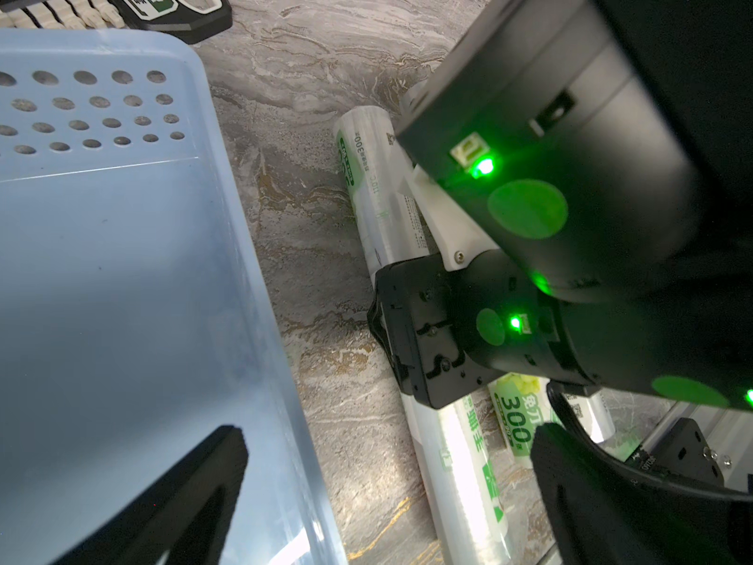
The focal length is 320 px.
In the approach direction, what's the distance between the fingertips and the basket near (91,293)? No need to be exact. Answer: 10cm.
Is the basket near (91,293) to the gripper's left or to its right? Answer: Left.
